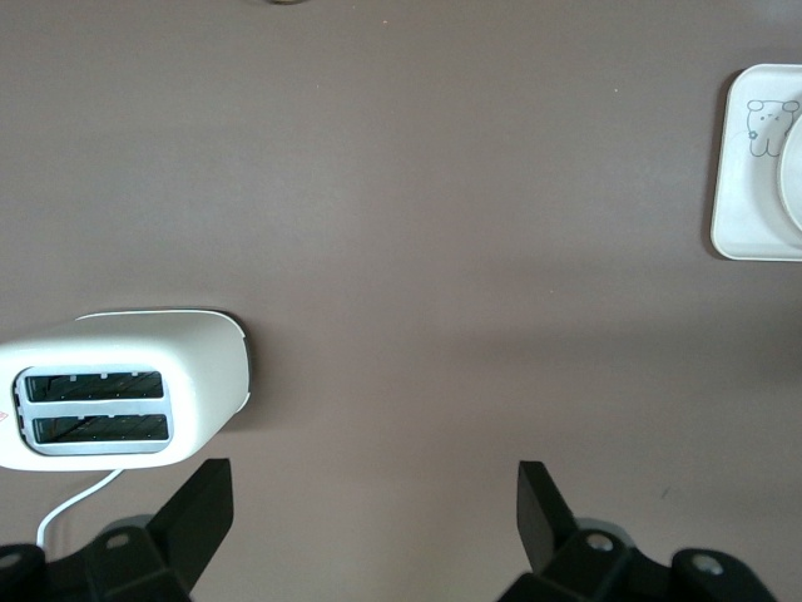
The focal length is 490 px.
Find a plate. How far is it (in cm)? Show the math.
Pixel: (753, 228)
Edges: (756, 65), (756, 260)
Span in the image = 260 − 65 = 195 px
Physical span ≈ 22.1 cm
Distance from the camera = focal length × physical span ÷ span in the image = 490 × 22.1 ÷ 195 = 55.5 cm
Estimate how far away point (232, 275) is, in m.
0.575
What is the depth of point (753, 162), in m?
0.561
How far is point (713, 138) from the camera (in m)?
0.561
